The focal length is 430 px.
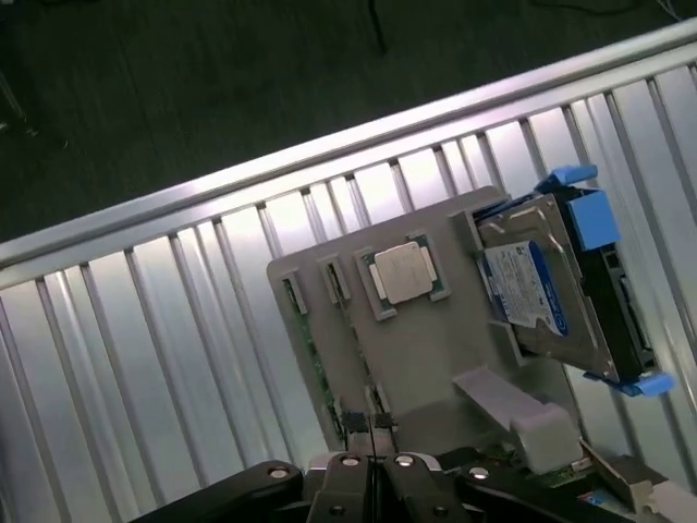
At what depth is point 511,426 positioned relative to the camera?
232 millimetres

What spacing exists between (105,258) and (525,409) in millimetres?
343

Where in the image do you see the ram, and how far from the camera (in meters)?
[313,361], 0.331 meters

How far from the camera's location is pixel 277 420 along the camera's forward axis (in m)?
0.36

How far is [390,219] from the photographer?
14.41 inches

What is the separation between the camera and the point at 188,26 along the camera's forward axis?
124.0cm

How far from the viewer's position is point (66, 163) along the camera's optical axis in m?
1.21

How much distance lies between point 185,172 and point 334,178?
97.3cm

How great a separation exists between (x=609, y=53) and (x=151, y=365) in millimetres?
480

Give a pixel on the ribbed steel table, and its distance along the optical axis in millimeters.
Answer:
[163, 361], 363 millimeters

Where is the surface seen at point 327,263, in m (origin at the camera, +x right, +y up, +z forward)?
(-0.016, 0.003, 0.337)

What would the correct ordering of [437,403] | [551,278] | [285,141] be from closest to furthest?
[551,278] → [437,403] → [285,141]

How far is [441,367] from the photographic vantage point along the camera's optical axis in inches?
14.06

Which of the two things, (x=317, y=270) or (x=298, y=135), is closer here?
(x=317, y=270)

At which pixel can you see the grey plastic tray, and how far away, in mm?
(437, 361), 357 mm

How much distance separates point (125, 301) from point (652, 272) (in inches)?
18.03

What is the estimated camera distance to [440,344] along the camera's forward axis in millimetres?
357

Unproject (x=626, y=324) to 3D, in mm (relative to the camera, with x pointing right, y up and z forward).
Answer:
(140, -29, 213)

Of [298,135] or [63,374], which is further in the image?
[298,135]

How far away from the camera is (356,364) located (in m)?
0.35
